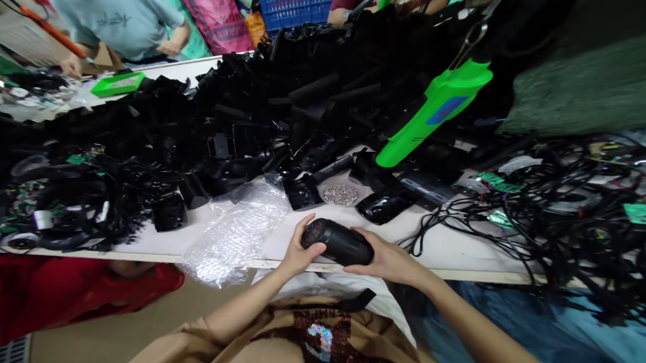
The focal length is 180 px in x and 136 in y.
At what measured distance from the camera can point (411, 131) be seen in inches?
9.43

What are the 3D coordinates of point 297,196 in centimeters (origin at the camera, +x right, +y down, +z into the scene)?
(-6.6, 5.1, 44.1)

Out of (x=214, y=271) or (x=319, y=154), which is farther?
(x=319, y=154)

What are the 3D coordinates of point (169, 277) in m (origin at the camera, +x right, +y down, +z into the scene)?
(-0.842, 0.703, 0.832)

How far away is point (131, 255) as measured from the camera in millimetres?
355

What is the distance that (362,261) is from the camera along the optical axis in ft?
1.004

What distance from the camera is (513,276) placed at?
359 mm

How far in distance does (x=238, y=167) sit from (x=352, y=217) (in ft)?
1.061

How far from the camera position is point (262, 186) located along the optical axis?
15.81 inches

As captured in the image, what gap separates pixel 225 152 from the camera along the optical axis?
427 mm

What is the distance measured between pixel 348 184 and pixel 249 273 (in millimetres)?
345

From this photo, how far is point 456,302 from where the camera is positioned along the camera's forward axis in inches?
10.16

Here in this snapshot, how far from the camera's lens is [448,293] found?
10.29 inches

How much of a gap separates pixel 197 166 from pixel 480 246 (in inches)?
28.72

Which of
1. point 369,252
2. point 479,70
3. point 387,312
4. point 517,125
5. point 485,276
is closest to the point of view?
point 479,70

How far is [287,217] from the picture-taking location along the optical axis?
16.21 inches

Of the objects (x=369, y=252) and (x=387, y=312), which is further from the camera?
(x=387, y=312)

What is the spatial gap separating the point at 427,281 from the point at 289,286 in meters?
0.346

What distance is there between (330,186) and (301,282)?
1.183 feet

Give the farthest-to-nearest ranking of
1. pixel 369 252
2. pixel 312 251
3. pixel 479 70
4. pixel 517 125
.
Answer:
1. pixel 517 125
2. pixel 369 252
3. pixel 312 251
4. pixel 479 70

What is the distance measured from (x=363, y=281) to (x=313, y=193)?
321mm

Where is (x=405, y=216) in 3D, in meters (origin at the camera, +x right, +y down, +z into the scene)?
(0.179, 0.104, 0.427)
